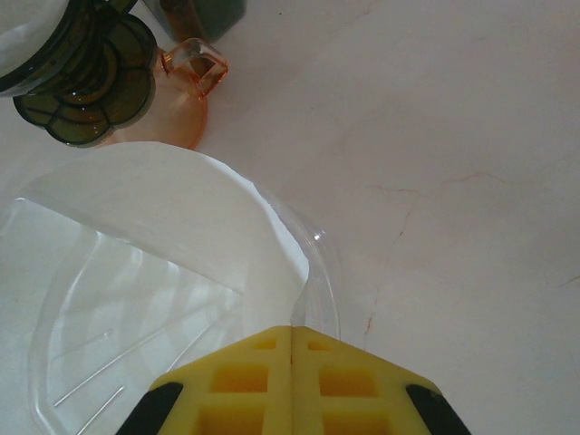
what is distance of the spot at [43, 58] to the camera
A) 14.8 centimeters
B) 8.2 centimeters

A

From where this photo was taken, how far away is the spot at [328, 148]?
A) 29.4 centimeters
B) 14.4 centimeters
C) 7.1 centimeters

A

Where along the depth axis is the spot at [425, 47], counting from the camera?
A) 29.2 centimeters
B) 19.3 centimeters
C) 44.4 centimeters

A

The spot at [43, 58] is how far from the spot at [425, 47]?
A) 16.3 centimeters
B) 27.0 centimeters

B

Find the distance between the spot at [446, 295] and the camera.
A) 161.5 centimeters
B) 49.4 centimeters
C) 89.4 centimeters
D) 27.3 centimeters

D

